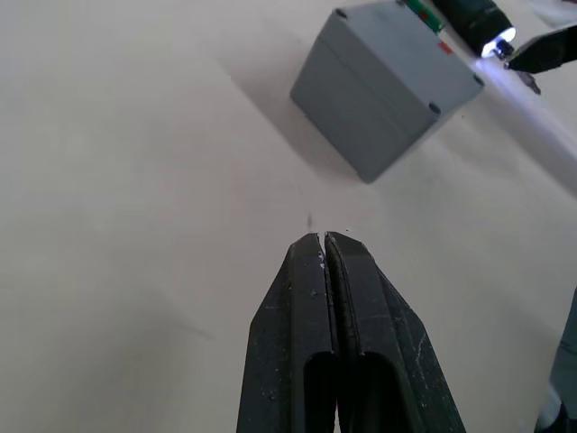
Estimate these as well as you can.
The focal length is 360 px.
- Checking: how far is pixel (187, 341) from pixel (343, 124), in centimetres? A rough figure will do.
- 14 centimetres
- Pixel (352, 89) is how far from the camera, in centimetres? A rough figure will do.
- Close to 19 centimetres.
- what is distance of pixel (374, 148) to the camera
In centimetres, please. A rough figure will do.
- The camera is 20 centimetres from pixel (374, 148).
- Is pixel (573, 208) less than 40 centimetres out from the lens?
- Yes.
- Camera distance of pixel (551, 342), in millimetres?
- That's 208 millimetres.
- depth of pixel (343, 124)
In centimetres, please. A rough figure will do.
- Around 20 centimetres.
